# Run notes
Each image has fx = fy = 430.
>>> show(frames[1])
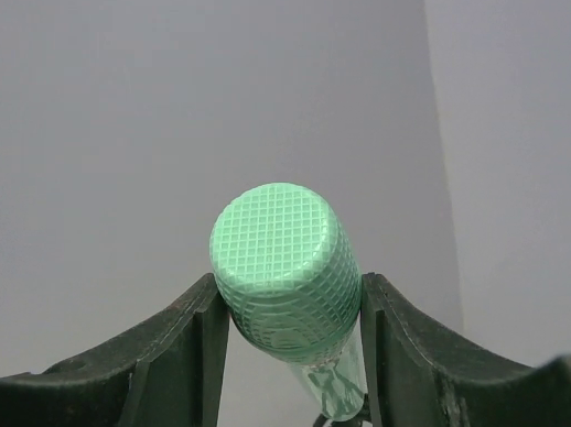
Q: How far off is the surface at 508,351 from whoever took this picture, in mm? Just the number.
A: 539
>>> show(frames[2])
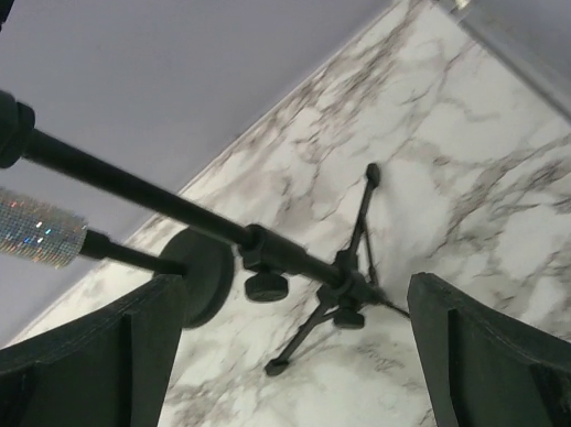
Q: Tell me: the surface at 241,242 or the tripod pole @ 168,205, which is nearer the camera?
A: tripod pole @ 168,205
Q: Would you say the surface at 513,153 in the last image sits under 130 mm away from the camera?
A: nope
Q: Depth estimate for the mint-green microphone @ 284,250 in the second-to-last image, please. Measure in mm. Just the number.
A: 112
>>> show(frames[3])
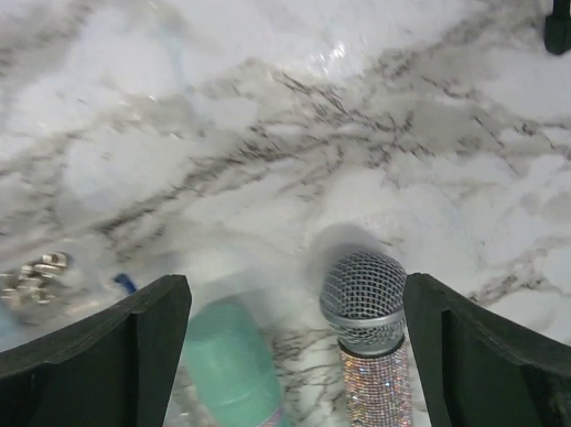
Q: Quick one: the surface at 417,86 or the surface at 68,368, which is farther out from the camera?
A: surface at 417,86
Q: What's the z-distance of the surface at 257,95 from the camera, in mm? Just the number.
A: 229
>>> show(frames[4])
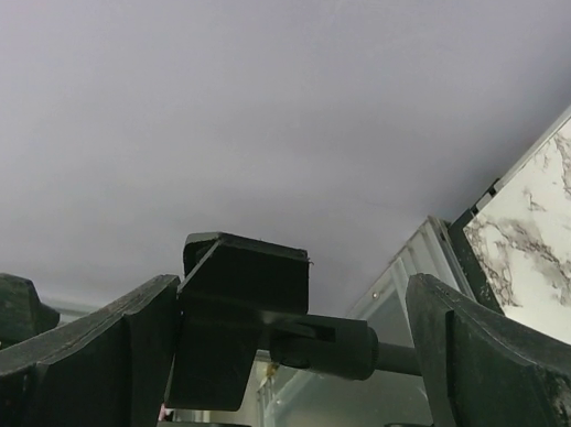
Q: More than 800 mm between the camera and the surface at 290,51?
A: nope
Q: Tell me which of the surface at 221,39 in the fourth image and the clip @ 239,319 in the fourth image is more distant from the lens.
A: surface at 221,39 in the fourth image
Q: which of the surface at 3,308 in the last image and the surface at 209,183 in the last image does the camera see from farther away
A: surface at 209,183 in the last image
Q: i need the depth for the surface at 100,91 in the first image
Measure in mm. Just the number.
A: 360
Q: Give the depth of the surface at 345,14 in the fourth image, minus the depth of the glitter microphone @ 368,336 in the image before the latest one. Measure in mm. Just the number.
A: 134
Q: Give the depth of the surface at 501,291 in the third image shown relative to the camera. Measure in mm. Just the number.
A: 271
